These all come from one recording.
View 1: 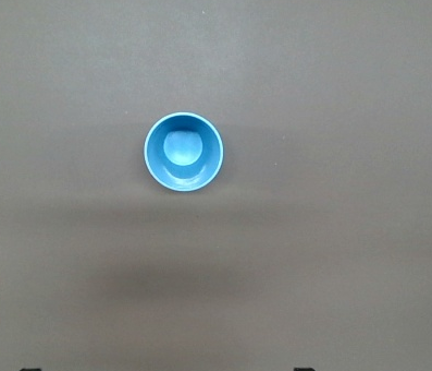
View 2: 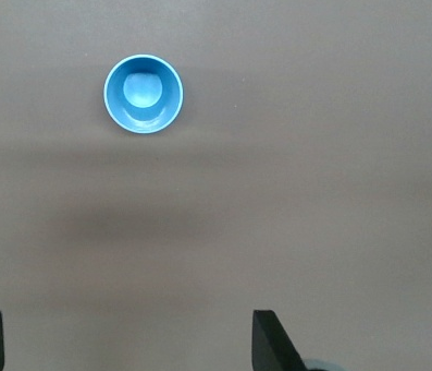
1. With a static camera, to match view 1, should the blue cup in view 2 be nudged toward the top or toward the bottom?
Toward the bottom
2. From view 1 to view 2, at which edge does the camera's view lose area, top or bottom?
Top
